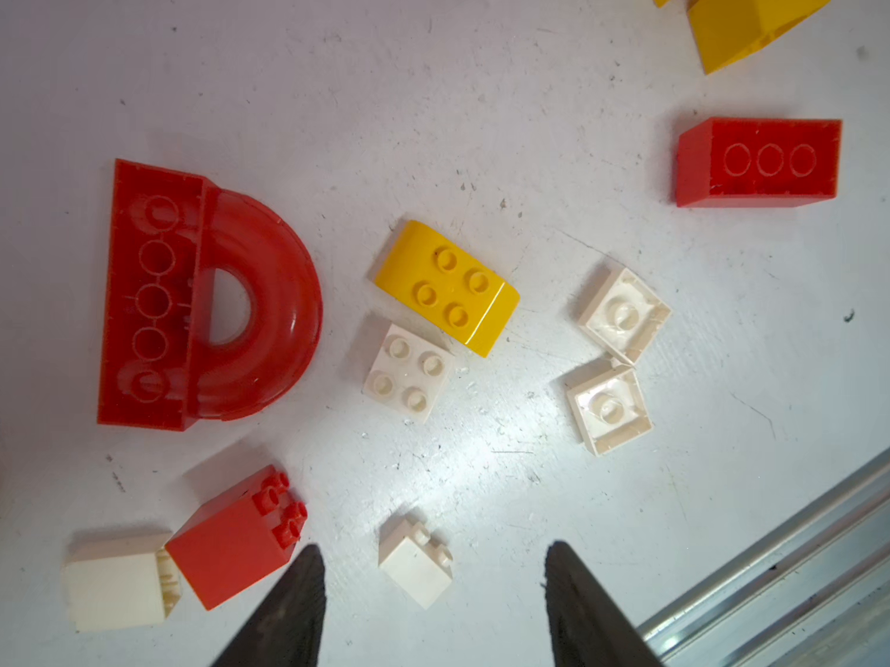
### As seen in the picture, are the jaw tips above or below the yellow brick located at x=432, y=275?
The jaw tips appear below the yellow brick located at x=432, y=275 in the picture.

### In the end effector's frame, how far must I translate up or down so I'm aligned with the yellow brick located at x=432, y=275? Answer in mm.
It's 38mm up in the gripper's frame.

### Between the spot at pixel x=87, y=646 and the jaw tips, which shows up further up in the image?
In the image, the jaw tips appear further up.

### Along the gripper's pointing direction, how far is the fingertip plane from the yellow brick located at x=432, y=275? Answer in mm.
About 99mm, forward only.

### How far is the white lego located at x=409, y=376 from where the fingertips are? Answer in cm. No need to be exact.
8cm from the fingertips.

